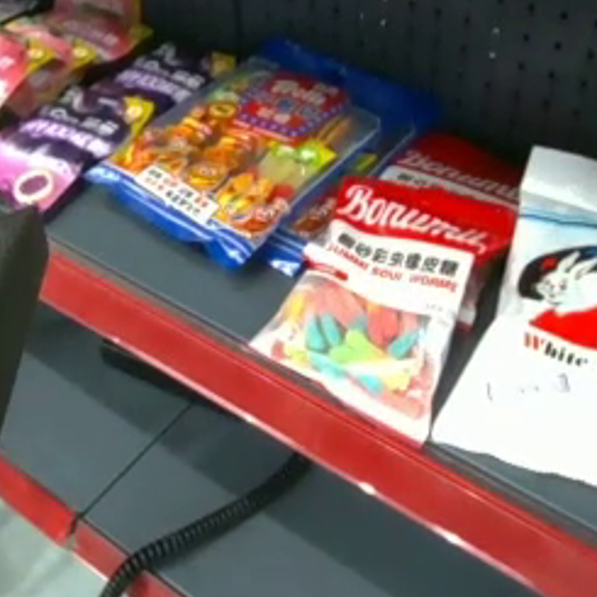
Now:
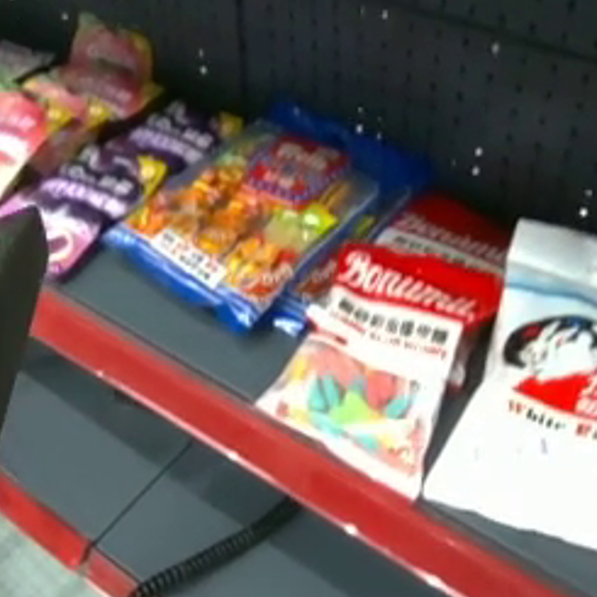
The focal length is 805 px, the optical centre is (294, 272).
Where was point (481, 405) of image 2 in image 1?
[494, 342]
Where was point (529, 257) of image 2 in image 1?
[545, 187]
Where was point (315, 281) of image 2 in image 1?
[313, 218]
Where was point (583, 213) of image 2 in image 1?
out of view
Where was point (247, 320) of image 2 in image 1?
[239, 256]
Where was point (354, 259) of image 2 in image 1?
[355, 193]
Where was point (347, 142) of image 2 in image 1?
[346, 78]
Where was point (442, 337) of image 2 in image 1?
[451, 269]
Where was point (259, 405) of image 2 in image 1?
[253, 346]
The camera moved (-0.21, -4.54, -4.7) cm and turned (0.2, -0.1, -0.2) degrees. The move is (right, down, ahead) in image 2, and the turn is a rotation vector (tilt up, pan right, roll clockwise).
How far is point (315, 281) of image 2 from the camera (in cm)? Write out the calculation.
In image 1: (313, 218)
Lens distortion: small
Without the rotation = (313, 218) rotated by (-0.2, 0.1, 0.2) degrees = (315, 221)
Parallax in y = 221 − 281 = -60 px
Pixels from centre = 221 − 272 = -51 px
Depth = (focal length × move down − pixels from centre × move ahead) ÷ parallax = (805 × (-4.54) − (-51) × (-4.7)) ÷ (-60) = (-3654.7 − 239.7) ÷ (-60) = -3894.4 ÷ (-60) = 64.9 cm
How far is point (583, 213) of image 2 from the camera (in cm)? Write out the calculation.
In image 1: out of view, so can't triangulate
Estimated depth ≈ 67.7 cm
